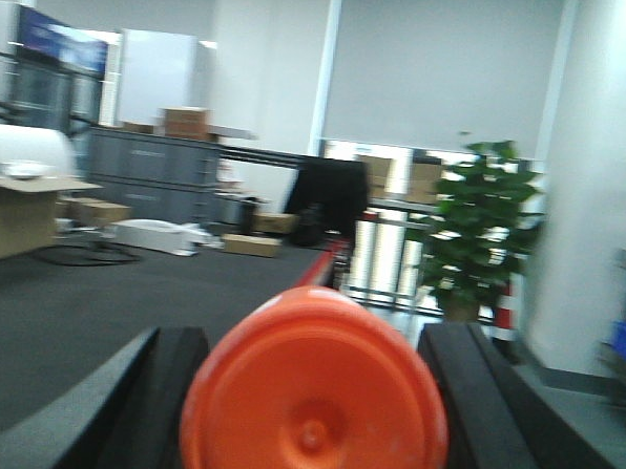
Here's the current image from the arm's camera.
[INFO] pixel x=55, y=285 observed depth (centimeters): 113.0
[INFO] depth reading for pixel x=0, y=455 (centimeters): 6.9
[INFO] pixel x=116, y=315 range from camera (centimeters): 98.6
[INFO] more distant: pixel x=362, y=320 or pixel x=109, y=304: pixel x=109, y=304
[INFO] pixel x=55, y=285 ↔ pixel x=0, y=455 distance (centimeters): 118.3
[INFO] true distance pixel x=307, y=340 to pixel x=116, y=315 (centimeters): 97.7
